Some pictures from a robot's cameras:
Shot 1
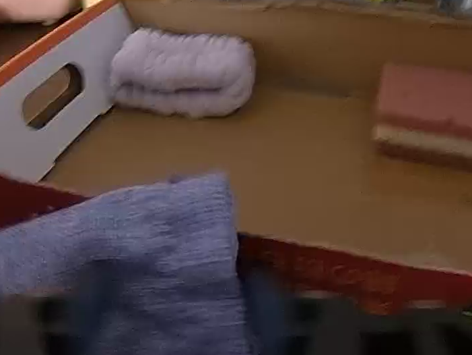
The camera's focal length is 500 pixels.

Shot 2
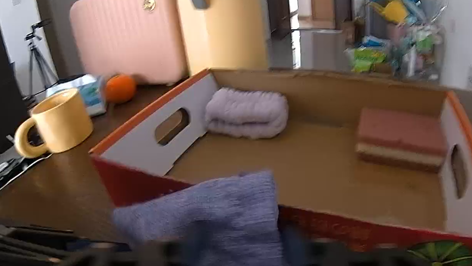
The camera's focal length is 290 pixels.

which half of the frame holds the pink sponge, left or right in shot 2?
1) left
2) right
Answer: 2) right
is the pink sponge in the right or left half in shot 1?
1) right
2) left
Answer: 1) right
